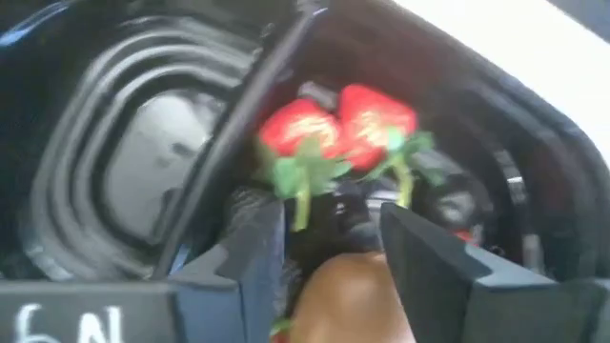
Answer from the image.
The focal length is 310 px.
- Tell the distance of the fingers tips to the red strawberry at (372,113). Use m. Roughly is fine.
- ~0.04 meters
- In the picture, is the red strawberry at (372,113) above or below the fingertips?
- above
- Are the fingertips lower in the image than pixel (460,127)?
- yes
